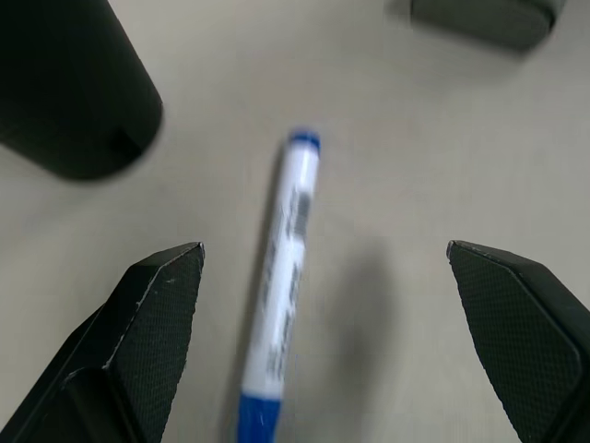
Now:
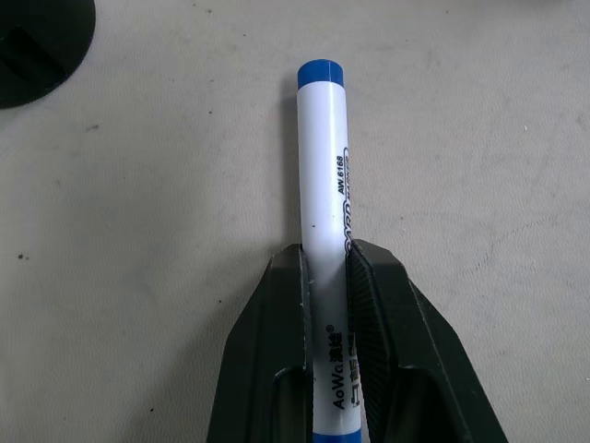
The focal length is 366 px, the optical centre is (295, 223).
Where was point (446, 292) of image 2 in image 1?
[421, 298]
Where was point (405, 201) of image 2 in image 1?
[383, 230]
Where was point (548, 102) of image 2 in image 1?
[492, 147]
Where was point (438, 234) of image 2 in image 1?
[411, 254]
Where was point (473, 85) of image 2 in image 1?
[432, 139]
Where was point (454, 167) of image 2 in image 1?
[420, 201]
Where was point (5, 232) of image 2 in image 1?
[83, 270]
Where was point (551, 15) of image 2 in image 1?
[488, 83]
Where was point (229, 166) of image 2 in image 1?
[247, 212]
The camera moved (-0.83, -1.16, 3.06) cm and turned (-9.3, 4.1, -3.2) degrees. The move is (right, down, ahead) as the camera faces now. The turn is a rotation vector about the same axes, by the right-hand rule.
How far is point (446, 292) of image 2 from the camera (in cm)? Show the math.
In image 1: (421, 298)
Lens distortion: small
Corrected for the turn = (421, 298) rotated by (9.3, -4.1, 3.2) degrees = (388, 243)
Disparity in x = 388 - 446 = -58 px
Pixels from centre = 388 - 295 = 93 px
Depth = (focal length * move right - pixels from centre * move ahead) / disparity = (366 * (-0.83) - 93 * 3.06) / (-58) = (-303.78 - 284.58) / (-58) = -588.36 / (-58) = 10.1 cm
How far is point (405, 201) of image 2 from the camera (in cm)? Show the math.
In image 1: (383, 230)
Lens distortion: small
Corrected for the turn = (383, 230) rotated by (9.3, -4.1, 3.2) degrees = (357, 175)
Disparity in x = 357 - 405 = -48 px
Pixels from centre = 357 - 295 = 62 px
Depth = (focal length * move right - pixels from centre * move ahead) / disparity = (366 * (-0.83) - 62 * 3.06) / (-48) = (-303.78 - 189.72) / (-48) = -493.5 / (-48) = 10.3 cm
